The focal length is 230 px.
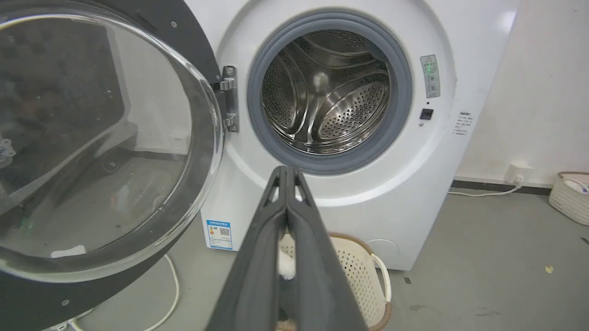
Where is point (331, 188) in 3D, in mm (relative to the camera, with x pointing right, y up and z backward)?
(93, -70, -556)

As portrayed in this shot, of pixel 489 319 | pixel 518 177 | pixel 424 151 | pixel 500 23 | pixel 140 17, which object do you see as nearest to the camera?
pixel 140 17

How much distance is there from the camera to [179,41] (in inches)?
12.66

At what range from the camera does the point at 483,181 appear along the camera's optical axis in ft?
3.489

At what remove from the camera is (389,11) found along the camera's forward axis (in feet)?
1.251

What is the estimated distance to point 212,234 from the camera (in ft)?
2.124

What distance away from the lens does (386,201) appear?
1.764 ft

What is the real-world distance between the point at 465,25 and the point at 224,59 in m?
0.438

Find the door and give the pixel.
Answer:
[91,138]

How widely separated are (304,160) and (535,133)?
113.2 centimetres

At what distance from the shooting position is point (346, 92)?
78.5 centimetres

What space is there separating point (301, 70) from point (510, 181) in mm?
1124

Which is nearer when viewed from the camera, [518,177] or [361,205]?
[361,205]

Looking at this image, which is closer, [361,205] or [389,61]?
[389,61]

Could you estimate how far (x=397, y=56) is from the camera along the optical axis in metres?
0.411

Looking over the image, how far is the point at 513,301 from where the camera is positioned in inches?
23.33

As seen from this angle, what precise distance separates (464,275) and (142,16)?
0.979m

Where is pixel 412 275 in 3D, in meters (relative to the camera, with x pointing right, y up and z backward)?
(0.358, -0.347, -0.669)
